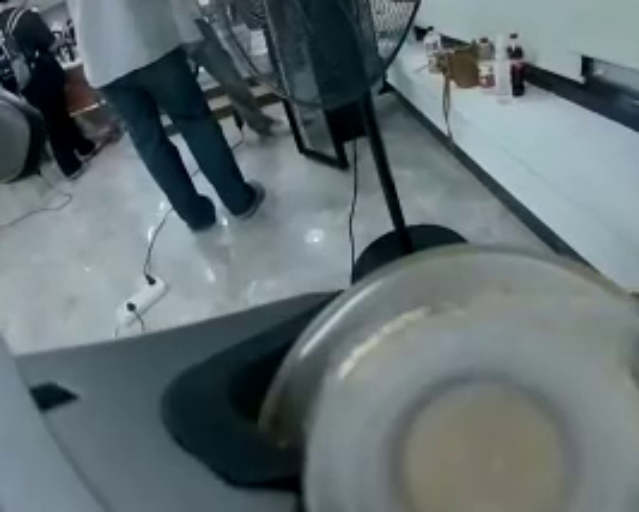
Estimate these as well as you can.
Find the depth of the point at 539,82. 102 cm
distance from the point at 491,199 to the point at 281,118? 165 cm
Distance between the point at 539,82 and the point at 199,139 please 140 cm
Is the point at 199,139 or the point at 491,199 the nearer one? the point at 491,199
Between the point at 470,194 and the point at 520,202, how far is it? 29 cm
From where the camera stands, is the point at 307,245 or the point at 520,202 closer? the point at 520,202
